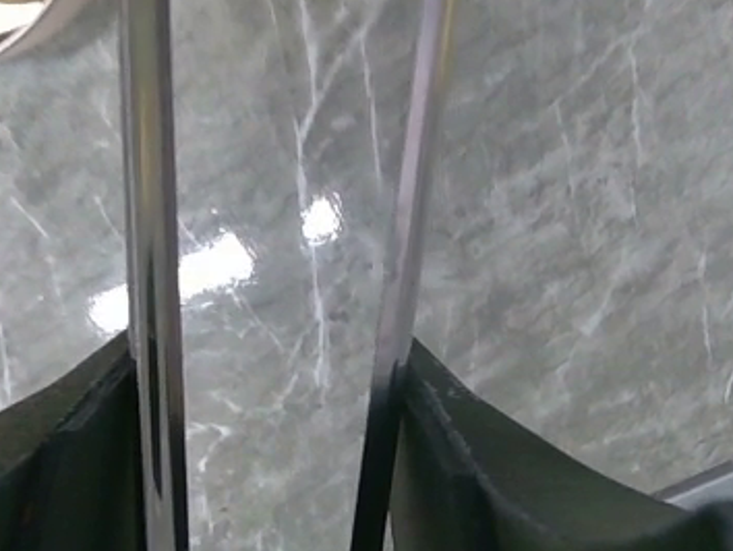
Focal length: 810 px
I'm wondering how far the spot at pixel (342, 295) is from the spot at pixel (657, 491).
1. 36 millimeters 2. 104 millimeters 3. 61 millimeters 4. 177 millimeters
4
Looking at this photo, what's the depth of the spot at pixel (94, 249)?
1. 1719 millimeters 2. 550 millimeters 3. 311 millimeters 4. 972 millimeters
3
Depth of the spot at pixel (342, 295) from the viewer?
1. 75 millimeters 2. 332 millimeters 3. 36 millimeters 4. 158 millimeters
2
The spot at pixel (657, 491) vs the spot at pixel (79, 199), which is nearer the lens?
1. the spot at pixel (657, 491) 2. the spot at pixel (79, 199)
2
Looking at this photo, what's the depth of the spot at pixel (692, 487)?
1. 98 millimeters 2. 386 millimeters 3. 764 millimeters 4. 195 millimeters
2
